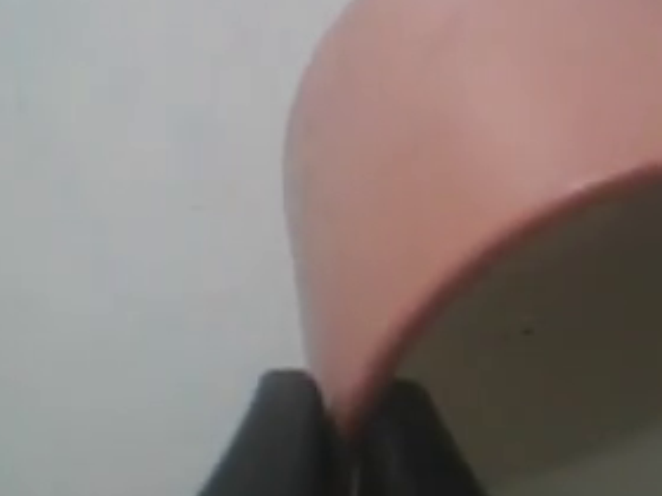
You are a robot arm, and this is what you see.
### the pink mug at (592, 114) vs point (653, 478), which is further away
point (653, 478)

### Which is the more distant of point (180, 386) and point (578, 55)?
point (180, 386)

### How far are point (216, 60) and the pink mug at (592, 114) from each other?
about 220 millimeters

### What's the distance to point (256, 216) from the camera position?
about 320 millimeters

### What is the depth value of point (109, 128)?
about 319 millimeters

